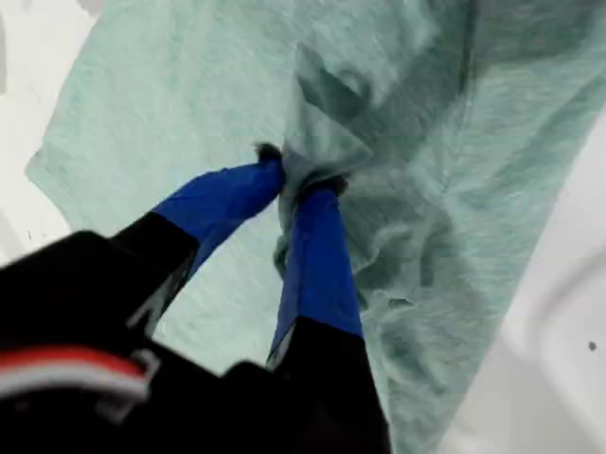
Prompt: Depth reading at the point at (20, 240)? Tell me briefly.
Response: The point at (20, 240) sits 42.6 centimeters from the camera.

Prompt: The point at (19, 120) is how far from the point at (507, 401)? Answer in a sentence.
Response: The segment joining the point at (507, 401) and the point at (19, 120) has a length of 39.3 centimeters.

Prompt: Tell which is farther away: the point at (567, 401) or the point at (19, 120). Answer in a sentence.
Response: Of the pair the point at (567, 401) and the point at (19, 120), the one farther out is the point at (19, 120).

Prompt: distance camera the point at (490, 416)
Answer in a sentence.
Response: Relative to the camera, the point at (490, 416) sits at a depth of 21.9 centimeters.

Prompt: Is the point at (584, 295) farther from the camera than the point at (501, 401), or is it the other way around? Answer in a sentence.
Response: Ranking the point at (584, 295) and the point at (501, 401) by depth, the farther comes out as the point at (501, 401).

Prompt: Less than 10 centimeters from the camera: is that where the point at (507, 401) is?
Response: no

